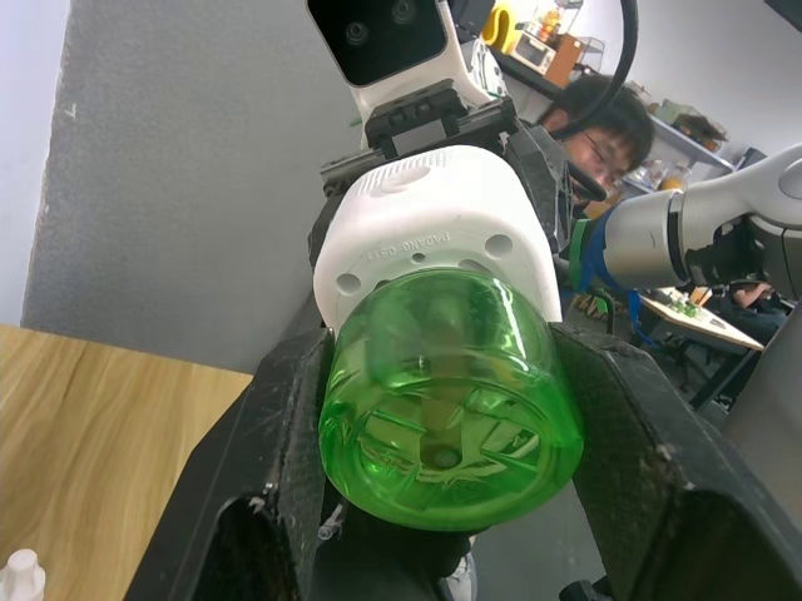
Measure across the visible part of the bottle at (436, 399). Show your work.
Actual size ~ 4.9 cm
Edges: (394, 279), (482, 529)
Size in pixels = sqrt((482 - 394)**2 + (529 - 279)**2) = 265 px
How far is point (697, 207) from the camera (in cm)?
28.7
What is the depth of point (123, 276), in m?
0.643
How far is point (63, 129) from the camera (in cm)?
53.4
